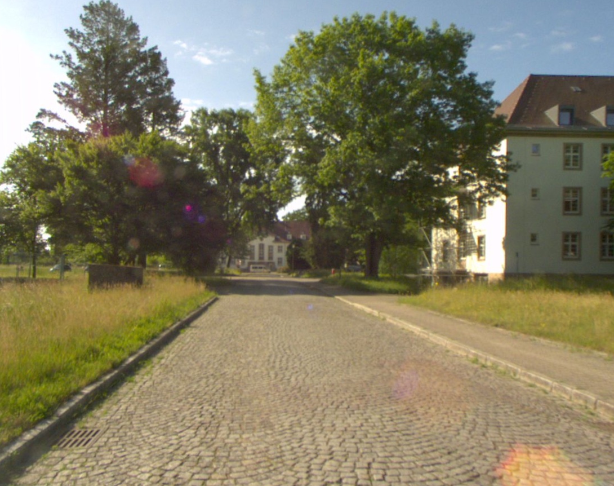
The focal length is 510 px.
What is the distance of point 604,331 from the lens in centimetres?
1041

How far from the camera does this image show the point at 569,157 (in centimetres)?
4171

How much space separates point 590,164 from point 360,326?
34781mm

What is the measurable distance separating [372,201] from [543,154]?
16870 millimetres

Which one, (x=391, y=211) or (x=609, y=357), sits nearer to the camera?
(x=609, y=357)

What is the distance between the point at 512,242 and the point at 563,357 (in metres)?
33.2

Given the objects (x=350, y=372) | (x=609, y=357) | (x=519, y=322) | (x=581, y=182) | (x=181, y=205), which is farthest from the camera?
(x=581, y=182)

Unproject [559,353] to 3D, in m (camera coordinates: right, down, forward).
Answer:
(4.72, 2.13, 10.06)

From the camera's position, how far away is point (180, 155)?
121ft

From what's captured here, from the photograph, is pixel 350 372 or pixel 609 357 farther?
pixel 609 357

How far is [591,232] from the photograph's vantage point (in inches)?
1640

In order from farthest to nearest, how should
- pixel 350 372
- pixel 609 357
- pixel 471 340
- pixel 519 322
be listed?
1. pixel 519 322
2. pixel 471 340
3. pixel 609 357
4. pixel 350 372

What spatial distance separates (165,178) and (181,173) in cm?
201

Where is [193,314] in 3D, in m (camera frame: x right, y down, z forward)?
(-3.74, 2.32, 16.23)

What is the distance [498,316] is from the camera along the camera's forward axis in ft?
46.4

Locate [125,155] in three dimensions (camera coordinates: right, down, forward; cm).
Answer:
(-1299, -615, 3574)

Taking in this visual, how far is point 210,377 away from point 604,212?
41.9m

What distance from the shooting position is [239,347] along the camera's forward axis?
10610mm

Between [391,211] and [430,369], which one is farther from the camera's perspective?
[391,211]

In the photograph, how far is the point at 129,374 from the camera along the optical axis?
7.73m

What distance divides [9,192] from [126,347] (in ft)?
112

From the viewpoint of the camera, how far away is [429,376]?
8.45m

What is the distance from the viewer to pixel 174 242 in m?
35.3
